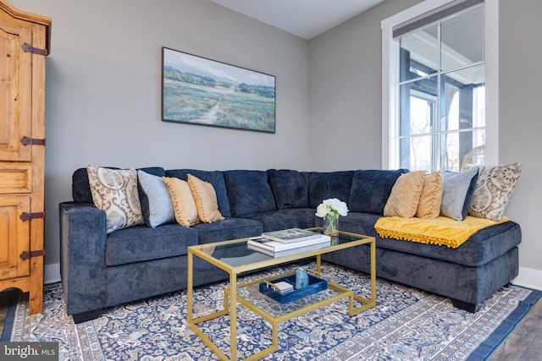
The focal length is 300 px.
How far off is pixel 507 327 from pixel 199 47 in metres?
3.38

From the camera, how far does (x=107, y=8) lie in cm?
264

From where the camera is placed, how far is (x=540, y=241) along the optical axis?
228cm

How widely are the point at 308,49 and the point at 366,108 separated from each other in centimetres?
133

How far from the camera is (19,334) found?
5.19 ft

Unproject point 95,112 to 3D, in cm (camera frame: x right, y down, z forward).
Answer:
(-151, -58, 261)

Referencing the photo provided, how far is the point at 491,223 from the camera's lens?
83.9 inches

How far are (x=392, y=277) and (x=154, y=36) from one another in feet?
9.82

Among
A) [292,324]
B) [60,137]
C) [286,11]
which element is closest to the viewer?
[292,324]

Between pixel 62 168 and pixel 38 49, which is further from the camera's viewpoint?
pixel 62 168

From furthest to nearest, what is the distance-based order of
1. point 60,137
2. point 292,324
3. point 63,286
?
point 60,137 > point 63,286 > point 292,324

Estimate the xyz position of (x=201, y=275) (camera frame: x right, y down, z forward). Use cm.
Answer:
(-50, 68, 217)

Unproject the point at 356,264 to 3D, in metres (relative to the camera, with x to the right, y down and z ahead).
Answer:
(0.71, 0.70, 2.52)

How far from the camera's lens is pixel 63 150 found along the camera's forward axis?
8.09 feet

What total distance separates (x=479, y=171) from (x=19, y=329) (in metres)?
3.23

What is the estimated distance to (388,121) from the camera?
3258 millimetres

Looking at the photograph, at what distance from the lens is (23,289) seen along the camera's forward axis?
1818mm

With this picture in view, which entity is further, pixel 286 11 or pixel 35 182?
pixel 286 11

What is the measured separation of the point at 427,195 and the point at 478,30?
5.33 feet

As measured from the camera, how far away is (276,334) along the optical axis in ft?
4.71

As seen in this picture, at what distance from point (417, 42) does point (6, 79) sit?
349 centimetres

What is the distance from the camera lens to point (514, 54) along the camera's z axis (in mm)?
2400
